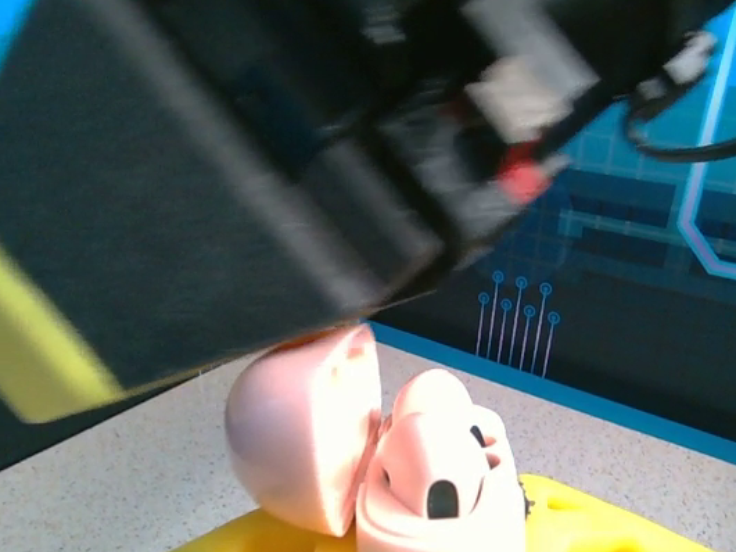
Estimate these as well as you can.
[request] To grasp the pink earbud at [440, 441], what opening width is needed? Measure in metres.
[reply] Roughly 0.012 m
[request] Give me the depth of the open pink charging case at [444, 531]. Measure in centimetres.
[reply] Roughly 5.8 cm
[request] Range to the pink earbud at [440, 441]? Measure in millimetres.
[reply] Roughly 61 mm
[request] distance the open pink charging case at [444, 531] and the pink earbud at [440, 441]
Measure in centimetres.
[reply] Roughly 1.0 cm
